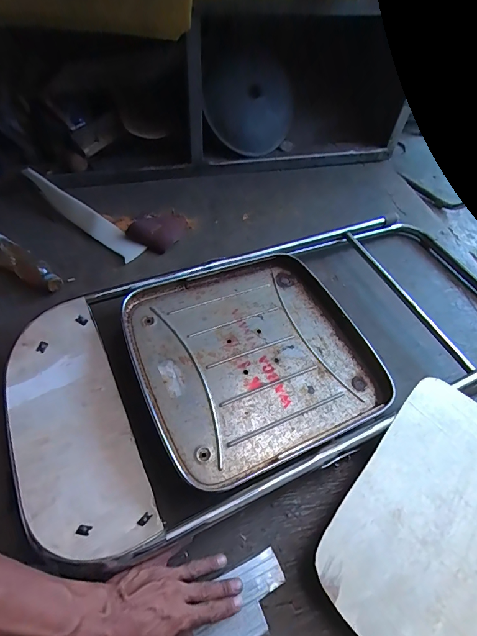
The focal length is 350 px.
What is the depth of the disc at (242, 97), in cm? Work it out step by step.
Edges: (247, 42), (247, 157)
Actual size ≈ 32.2 cm
Apparent size = 157 − 42 = 115 px
Depth = focal length × actual size / apparent size = 350 × 32.2 / 115 = 98.0 cm
